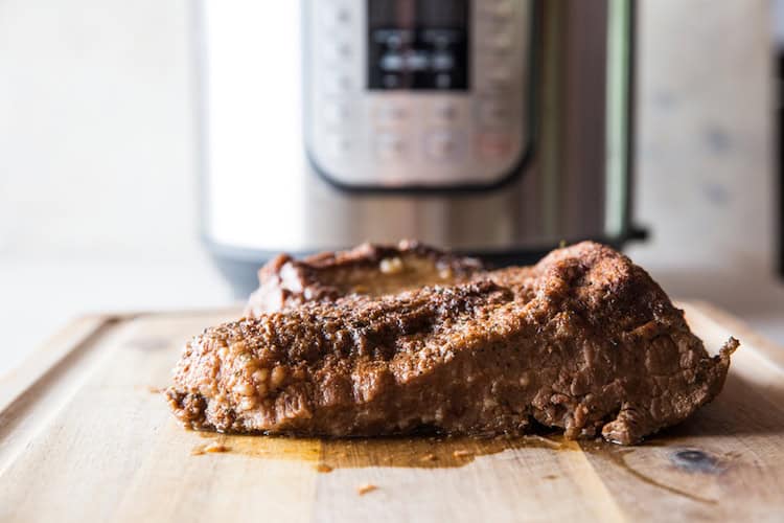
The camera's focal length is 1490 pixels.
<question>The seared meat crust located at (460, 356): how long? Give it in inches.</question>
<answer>Around 8 inches, longest side.</answer>
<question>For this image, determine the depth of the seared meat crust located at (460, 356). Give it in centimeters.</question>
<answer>Approximately 52 centimeters.</answer>
